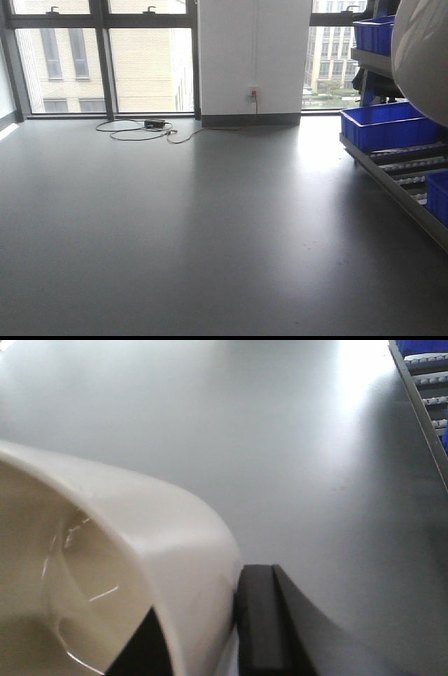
how far away is the white bin at (133,516) from the camera in this shot
Approximately 8.4 cm
I'd like to know the distance between the white bin at (133,516) and the grey floor at (211,410).
Approximately 180.6 cm
I'd like to know which is nearer the camera: point (422,568) or the grey floor at (211,410).
Point (422,568)
